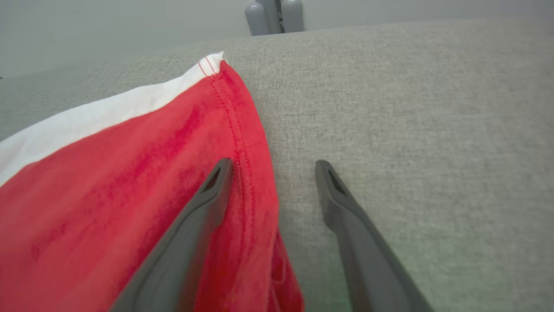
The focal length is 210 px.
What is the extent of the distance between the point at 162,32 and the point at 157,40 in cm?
3.1

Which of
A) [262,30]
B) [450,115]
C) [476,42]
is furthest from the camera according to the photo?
[262,30]

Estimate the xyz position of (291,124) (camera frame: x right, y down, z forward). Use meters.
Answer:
(0.009, -0.017, 0.123)

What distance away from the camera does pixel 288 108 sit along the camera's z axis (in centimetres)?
12.9

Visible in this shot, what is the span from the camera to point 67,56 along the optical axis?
21.06 inches

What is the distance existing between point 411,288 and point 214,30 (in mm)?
508

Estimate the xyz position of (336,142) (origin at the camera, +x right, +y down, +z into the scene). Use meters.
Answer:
(0.032, -0.006, 0.113)

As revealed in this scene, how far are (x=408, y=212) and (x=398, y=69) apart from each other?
9.1cm

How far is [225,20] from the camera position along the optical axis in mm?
413

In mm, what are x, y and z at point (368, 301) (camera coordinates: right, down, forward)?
(24, 38, 54)

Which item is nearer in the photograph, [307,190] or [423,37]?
[307,190]

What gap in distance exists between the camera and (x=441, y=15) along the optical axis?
0.353 metres

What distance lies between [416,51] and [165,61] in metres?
0.205

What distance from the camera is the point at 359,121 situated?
11.7 centimetres

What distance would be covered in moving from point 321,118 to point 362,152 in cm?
3.0

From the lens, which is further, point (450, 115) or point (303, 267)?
point (450, 115)

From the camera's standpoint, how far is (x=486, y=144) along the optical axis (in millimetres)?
100

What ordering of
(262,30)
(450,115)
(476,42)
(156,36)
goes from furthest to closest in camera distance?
(156,36) > (262,30) > (476,42) > (450,115)

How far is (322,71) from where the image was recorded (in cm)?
14.2

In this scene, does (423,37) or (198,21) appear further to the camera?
(198,21)

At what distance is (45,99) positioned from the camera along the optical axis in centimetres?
19.3

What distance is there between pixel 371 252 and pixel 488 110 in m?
0.109

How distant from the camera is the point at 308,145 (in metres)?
0.114
